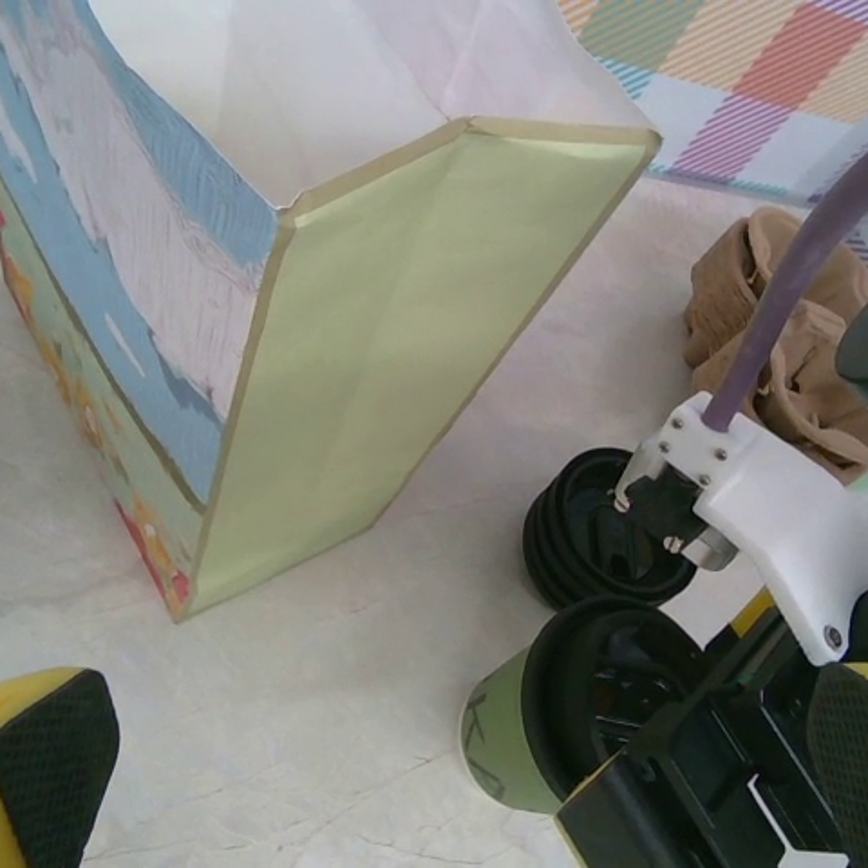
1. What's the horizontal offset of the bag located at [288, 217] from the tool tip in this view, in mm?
28 mm to the left.
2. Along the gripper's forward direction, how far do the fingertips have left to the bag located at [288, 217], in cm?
~5.0 cm.
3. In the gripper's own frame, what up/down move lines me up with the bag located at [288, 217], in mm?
54 mm up.
